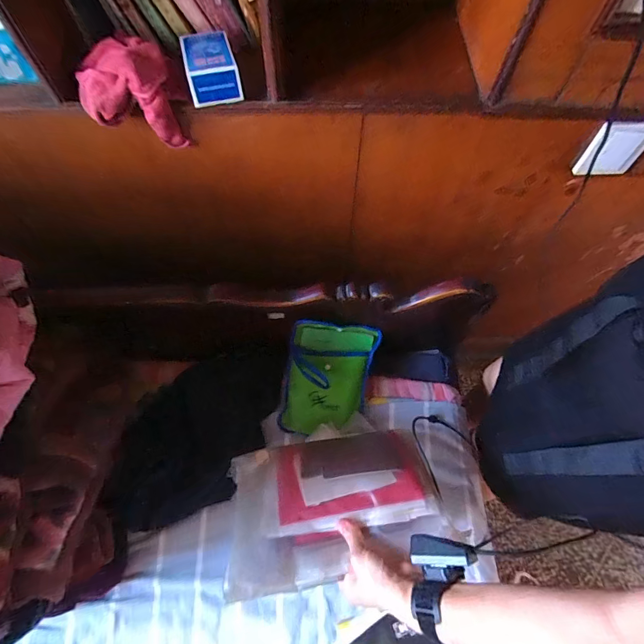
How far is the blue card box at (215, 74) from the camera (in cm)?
49.1
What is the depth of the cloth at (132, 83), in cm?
48.9
